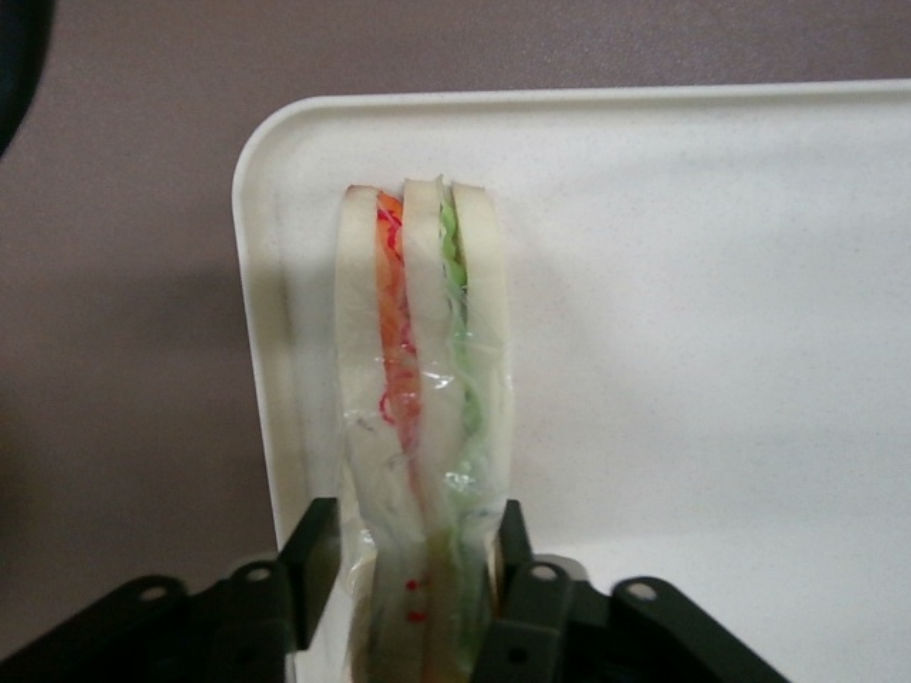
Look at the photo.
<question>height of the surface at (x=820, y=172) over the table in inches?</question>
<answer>Its height is 0.0 inches.</answer>
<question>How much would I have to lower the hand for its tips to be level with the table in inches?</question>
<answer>I'd estimate 2.2 inches.</answer>
